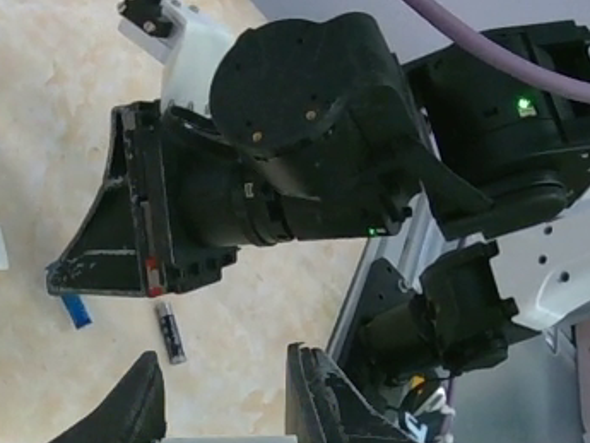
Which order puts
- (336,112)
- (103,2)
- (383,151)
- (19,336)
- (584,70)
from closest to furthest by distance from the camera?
(336,112) → (383,151) → (584,70) → (19,336) → (103,2)

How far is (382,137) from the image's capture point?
299 millimetres

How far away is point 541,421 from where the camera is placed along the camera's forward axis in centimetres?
83.1

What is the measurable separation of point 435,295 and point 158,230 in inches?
11.03

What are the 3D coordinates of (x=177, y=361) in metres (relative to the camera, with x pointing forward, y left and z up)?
(0.491, 0.080, -0.095)

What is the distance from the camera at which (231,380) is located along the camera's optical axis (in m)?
0.525

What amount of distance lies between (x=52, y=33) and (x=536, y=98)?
0.370 m

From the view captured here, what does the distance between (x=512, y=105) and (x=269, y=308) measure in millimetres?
315

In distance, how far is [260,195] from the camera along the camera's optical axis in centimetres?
35.5

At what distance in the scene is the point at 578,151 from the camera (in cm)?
31.5

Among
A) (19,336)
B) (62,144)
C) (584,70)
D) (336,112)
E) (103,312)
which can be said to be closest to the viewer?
(336,112)

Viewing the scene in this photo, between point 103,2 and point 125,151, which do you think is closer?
point 125,151

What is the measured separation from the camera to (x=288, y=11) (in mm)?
825

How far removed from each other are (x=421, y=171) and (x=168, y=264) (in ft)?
0.439

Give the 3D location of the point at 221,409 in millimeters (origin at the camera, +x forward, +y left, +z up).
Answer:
(505, 52, -131)

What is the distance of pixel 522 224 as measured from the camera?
33.4 centimetres

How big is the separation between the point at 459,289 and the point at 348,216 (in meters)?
0.244

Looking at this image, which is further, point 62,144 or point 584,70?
point 62,144

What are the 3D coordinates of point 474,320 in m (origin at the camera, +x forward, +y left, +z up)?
(0.548, -0.130, -0.073)

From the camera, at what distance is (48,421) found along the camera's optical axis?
40.8 cm

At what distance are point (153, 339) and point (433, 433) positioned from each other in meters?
0.305

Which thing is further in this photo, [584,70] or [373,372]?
[373,372]

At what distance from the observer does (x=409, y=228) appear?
2.632 feet
